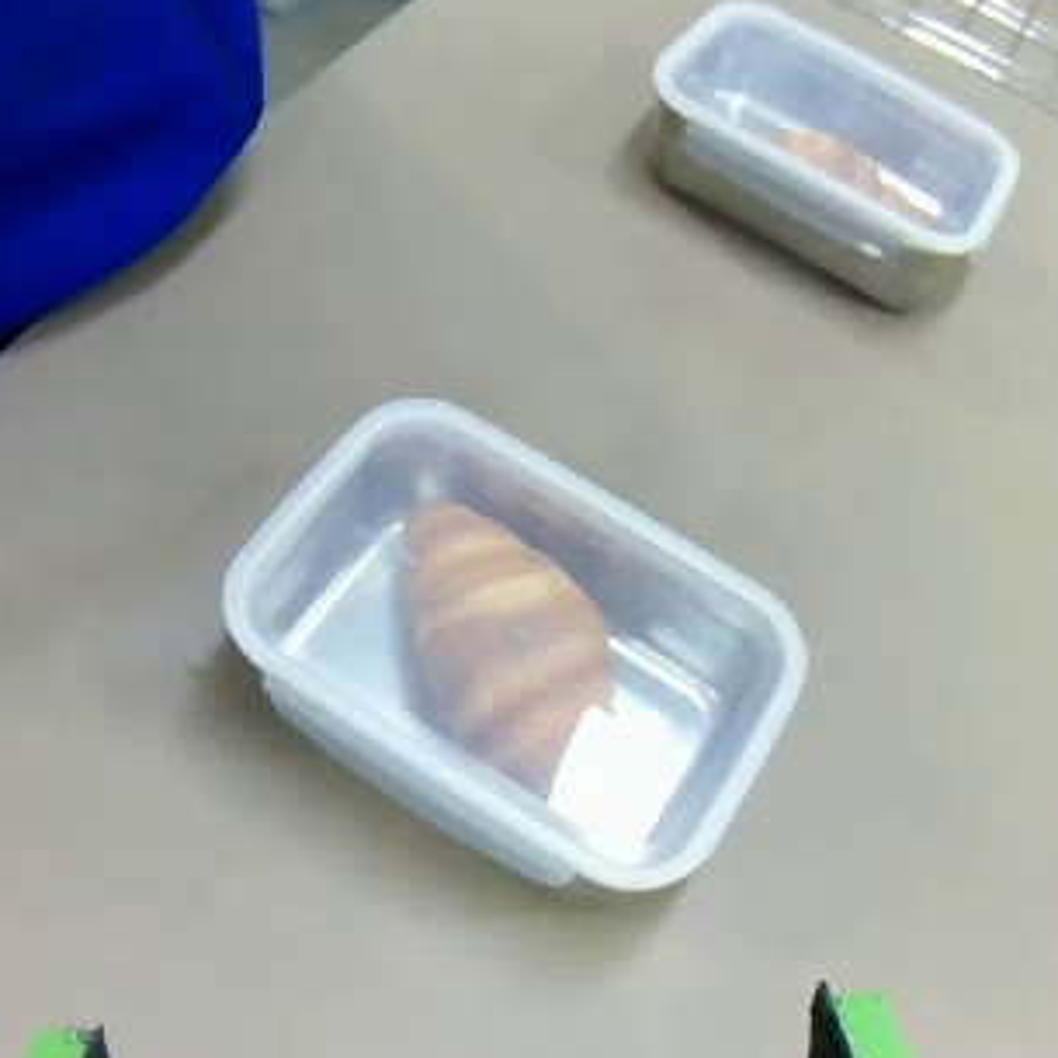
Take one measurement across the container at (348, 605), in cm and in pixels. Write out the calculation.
Real size ≈ 19.4 cm
Edges: (278, 511), (743, 793)
Apparent size = √((743 − 278)² + (793 − 511)²) = 544 px
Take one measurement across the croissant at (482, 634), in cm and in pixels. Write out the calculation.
Real size ≈ 8.6 cm
Edges: (405, 581), (591, 710)
Apparent size = √((591 − 405)² + (710 − 581)²) = 226 px
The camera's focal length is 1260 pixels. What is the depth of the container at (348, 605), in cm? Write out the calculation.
Distance from the camera = focal length × real size / apparent size = 1260 × 19.4 / 544 = 44.9 cm
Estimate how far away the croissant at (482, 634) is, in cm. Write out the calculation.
Distance from the camera = focal length × real size / apparent size = 1260 × 8.6 / 226 = 47.9 cm
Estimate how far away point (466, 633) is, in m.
0.455
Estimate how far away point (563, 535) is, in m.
0.485
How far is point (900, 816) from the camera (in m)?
0.486
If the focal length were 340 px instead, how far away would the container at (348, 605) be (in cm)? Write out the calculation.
Distance from the camera = focal length × real size / apparent size = 340 × 19.4 / 544 = 12.1 cm
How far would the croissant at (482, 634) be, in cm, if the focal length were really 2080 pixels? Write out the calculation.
Distance from the camera = focal length × real size / apparent size = 2080 × 8.6 / 226 = 79.2 cm
